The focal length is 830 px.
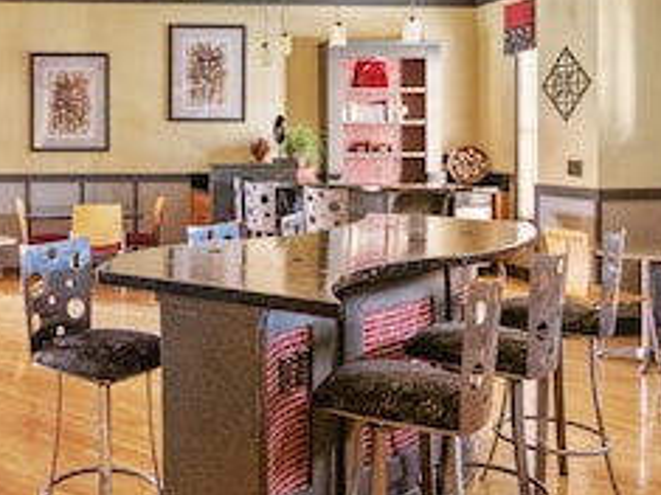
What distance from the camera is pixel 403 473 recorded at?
330 centimetres

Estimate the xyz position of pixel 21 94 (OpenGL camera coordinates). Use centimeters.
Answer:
(-314, 156, -801)

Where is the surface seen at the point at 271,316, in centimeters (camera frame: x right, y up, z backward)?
(-18, -19, -236)

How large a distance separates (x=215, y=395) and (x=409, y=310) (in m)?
1.18

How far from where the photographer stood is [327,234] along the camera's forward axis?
11.3ft

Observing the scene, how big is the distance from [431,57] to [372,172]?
4.53 ft

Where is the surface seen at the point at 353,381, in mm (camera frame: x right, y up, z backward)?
(38, -351, -2387)

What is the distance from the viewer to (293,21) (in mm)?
9029

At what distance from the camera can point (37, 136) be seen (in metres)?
8.09

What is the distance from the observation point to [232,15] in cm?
867

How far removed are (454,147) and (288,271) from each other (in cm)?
744

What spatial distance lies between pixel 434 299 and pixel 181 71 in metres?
5.76

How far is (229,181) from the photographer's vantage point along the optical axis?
799 centimetres

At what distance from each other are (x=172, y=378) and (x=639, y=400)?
11.6 feet

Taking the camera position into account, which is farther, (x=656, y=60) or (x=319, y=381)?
(x=656, y=60)

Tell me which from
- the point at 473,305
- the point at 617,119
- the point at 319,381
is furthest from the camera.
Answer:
the point at 617,119

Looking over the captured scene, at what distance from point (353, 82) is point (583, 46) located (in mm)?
3194

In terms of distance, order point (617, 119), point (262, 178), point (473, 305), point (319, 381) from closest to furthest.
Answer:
1. point (473, 305)
2. point (319, 381)
3. point (617, 119)
4. point (262, 178)

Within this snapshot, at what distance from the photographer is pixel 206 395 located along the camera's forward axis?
7.58 feet

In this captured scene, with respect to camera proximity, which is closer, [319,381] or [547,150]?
[319,381]

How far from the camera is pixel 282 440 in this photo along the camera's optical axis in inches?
100

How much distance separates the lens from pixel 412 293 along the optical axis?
332cm

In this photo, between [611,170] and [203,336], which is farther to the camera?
[611,170]
